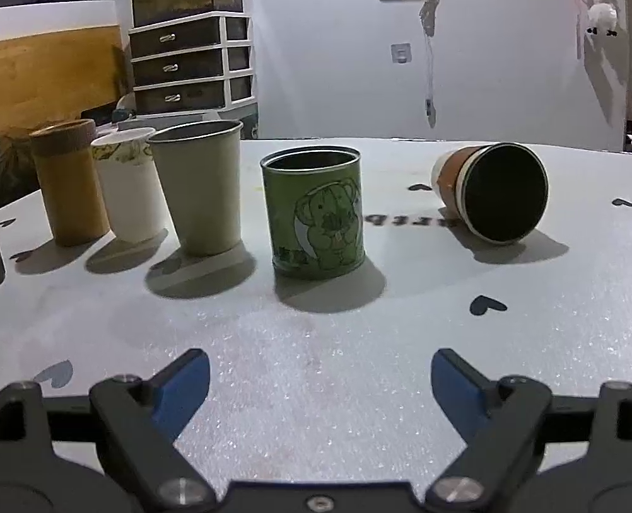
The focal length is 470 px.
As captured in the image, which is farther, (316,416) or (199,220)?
(199,220)

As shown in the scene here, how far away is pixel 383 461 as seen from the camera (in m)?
0.18

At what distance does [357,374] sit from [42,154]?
364mm

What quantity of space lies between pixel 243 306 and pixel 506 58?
113.2 cm

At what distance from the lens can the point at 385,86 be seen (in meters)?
1.27

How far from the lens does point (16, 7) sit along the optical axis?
3.451 ft

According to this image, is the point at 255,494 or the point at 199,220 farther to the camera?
the point at 199,220

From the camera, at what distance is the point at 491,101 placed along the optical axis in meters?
1.18

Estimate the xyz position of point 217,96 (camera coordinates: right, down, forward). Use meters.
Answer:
(-0.273, -0.442, 1.228)

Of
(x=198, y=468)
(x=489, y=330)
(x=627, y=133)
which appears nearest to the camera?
(x=198, y=468)

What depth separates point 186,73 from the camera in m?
1.22

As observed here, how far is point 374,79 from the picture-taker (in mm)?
1273

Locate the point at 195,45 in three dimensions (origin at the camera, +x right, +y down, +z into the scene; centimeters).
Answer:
(-33.8, -58.4, 118.0)

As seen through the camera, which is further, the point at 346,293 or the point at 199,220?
the point at 199,220

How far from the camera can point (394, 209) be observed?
0.45 meters

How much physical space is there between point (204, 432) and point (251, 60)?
135.3cm

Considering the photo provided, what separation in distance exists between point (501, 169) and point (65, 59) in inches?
57.00

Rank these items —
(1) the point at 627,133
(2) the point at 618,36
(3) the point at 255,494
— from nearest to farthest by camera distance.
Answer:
(3) the point at 255,494 → (2) the point at 618,36 → (1) the point at 627,133

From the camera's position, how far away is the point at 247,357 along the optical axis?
25.9 centimetres

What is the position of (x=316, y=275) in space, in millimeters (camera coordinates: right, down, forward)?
(0, 14, 337)

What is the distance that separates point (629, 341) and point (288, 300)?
0.22 m

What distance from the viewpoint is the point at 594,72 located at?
1032 millimetres

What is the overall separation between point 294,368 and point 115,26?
1662 millimetres
